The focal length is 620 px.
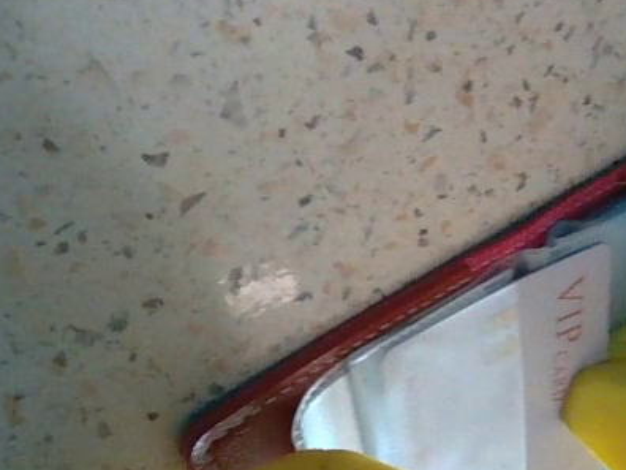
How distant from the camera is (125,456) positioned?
8.8 cm

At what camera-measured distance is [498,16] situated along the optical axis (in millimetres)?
97

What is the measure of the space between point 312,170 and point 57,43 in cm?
3.7

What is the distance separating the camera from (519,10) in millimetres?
99

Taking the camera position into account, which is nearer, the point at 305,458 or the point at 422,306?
the point at 305,458

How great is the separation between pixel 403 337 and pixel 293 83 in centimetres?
4.9

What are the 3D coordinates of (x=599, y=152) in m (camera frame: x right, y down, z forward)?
(0.058, -0.017, 0.125)

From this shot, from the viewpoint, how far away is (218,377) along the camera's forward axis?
9.2 centimetres

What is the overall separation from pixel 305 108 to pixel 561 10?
0.052m

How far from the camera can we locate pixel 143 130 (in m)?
0.073

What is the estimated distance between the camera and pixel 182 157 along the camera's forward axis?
77mm

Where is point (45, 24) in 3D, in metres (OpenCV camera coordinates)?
(-0.027, -0.021, 0.063)

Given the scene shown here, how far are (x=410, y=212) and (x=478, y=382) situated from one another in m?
0.041

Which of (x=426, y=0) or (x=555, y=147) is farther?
(x=555, y=147)

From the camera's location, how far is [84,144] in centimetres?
7.0

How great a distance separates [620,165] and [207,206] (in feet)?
0.306

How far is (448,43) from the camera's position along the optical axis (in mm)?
93

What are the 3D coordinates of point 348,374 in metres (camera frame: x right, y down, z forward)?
(0.006, 0.023, 0.102)

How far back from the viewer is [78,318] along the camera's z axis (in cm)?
7.7

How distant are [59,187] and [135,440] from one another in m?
0.040

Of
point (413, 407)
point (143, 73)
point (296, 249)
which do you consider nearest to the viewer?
point (143, 73)

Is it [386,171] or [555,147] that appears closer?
[386,171]

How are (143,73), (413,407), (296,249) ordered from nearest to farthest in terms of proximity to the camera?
(143,73) < (296,249) < (413,407)
